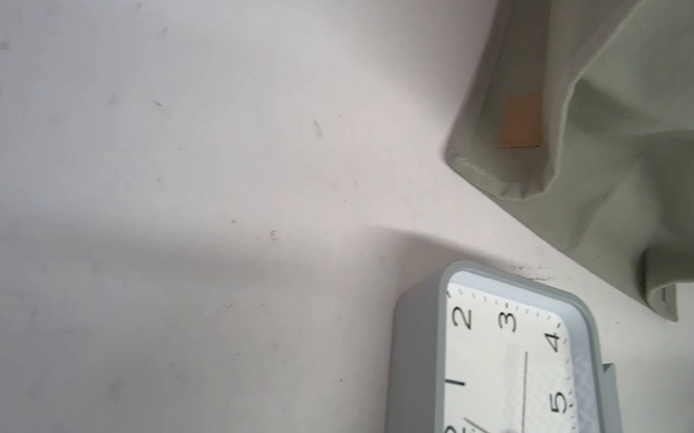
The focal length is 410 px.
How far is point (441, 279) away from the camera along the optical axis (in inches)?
7.23

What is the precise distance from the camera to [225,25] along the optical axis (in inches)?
9.74

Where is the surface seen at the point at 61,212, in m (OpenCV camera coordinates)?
(-0.115, -0.001, 0.175)

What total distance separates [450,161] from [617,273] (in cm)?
15.1

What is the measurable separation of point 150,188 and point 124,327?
2.32 inches

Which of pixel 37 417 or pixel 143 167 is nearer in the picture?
pixel 37 417

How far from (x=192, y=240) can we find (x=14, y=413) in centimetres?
8.1

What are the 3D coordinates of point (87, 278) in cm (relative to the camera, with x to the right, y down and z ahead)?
(-10.1, 2.4, 16.8)

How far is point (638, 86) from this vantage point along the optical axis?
193 millimetres

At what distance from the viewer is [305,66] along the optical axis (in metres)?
0.26

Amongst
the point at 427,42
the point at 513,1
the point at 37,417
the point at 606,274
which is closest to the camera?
the point at 37,417

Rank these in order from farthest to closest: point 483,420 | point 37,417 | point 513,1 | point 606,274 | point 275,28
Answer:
point 513,1 → point 606,274 → point 275,28 → point 483,420 → point 37,417

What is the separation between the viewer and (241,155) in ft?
0.71

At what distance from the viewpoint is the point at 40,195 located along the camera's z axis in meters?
0.17

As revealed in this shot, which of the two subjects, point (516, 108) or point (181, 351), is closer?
point (181, 351)

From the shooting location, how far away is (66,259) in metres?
0.17

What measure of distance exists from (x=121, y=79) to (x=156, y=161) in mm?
45

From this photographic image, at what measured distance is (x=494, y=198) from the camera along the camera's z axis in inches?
10.84

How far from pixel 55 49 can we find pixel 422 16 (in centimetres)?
25.0

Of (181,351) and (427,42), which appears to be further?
(427,42)

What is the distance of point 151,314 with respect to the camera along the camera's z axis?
0.17 m

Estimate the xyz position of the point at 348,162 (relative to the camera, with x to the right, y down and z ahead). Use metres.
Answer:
(0.002, -0.029, 0.241)

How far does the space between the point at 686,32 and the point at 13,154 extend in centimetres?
28.4
